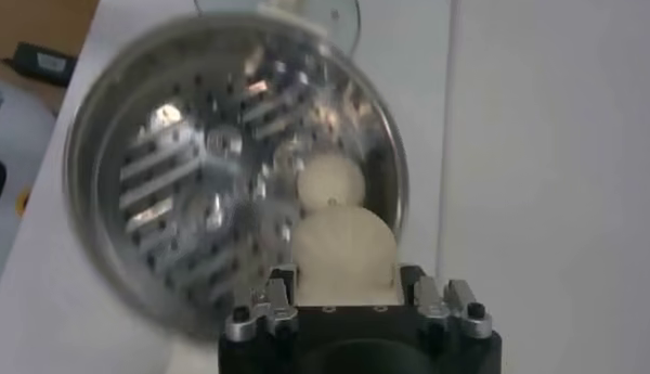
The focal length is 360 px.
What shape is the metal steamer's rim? Round, like a circle
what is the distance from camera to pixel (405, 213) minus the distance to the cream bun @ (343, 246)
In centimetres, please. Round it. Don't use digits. twelve centimetres
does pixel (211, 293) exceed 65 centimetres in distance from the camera nope
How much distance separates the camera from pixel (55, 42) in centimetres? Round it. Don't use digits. one hundred eleven centimetres
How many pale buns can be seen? There are two pale buns in view.
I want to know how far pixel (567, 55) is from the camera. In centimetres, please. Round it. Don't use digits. forty-eight centimetres
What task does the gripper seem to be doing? It seems to be moving a bun into or out of a metal steamer.
